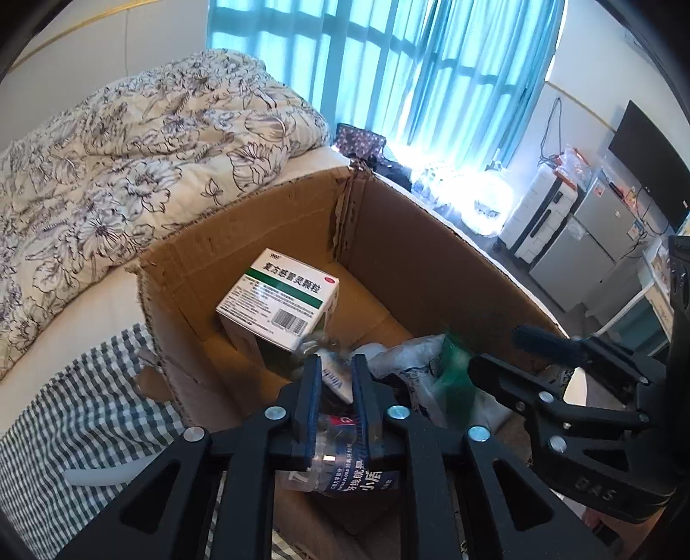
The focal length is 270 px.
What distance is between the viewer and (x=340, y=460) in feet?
0.471

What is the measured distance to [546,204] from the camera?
100.5 centimetres

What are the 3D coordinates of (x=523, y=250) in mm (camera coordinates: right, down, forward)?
(1113, -267, 1265)

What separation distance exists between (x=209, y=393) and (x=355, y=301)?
20.0 centimetres

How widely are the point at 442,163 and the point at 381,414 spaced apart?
1.929 m

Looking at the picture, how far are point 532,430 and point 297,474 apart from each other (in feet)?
0.457

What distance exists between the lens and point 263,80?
45.7 cm

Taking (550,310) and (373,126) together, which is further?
(373,126)

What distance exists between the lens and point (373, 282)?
0.313 meters

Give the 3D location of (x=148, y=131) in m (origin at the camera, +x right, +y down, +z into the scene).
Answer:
(-0.350, -0.310, 0.336)

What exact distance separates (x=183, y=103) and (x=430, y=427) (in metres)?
0.627

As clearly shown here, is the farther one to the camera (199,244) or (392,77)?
(392,77)

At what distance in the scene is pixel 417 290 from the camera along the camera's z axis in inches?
10.33

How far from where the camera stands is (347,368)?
0.194 m

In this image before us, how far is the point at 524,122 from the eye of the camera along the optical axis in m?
1.105

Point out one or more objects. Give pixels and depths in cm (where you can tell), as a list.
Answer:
- open cardboard box (431,253): 22.6 cm
- floral quilt (129,163): 31.8 cm
- bag (453,379): 17.0 cm
- checked cloth (78,421)

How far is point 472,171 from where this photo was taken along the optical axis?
165.0 centimetres

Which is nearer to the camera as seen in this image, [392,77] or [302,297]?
[302,297]
